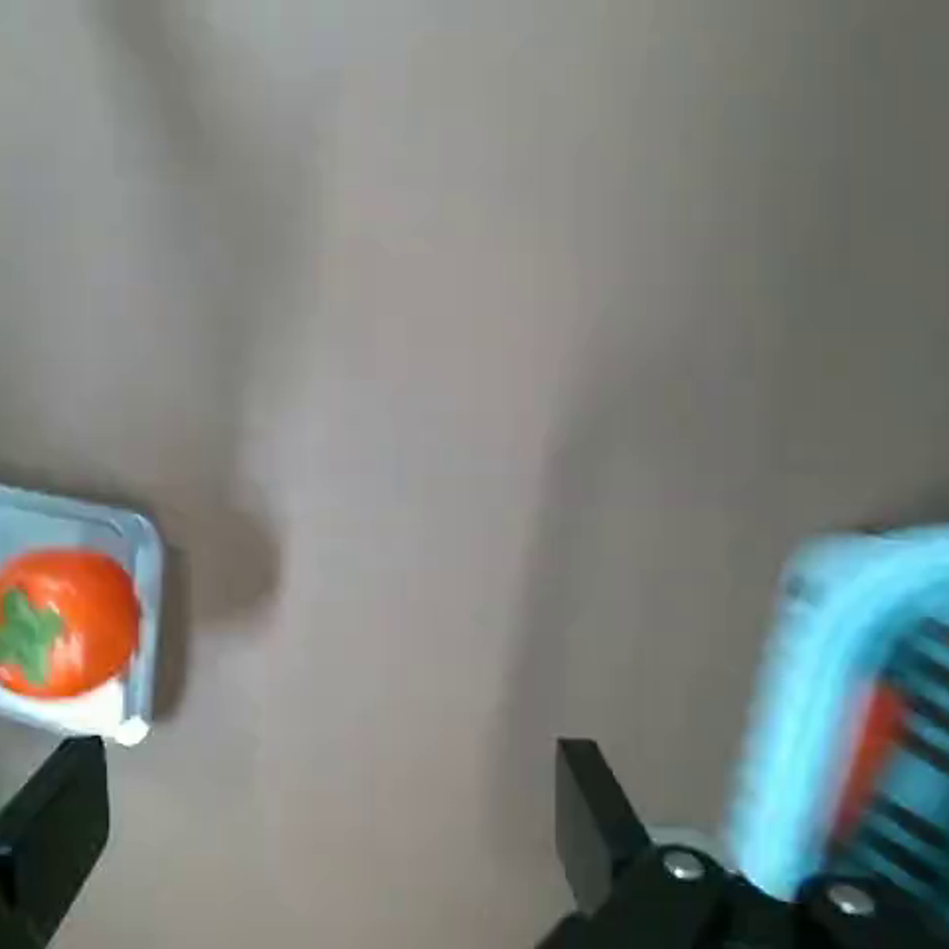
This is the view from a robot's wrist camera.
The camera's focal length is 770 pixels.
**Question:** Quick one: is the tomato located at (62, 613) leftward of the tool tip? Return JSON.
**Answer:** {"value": true}

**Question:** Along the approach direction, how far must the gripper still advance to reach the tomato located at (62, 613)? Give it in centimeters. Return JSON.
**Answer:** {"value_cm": 21.9}

